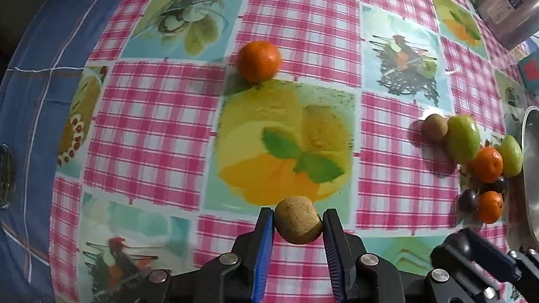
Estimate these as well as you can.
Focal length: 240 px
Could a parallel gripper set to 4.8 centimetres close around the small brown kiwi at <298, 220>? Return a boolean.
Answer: true
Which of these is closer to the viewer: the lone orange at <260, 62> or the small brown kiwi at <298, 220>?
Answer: small brown kiwi
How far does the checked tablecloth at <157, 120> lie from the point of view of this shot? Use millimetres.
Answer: 172
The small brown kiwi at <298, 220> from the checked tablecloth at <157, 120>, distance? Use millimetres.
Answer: 146
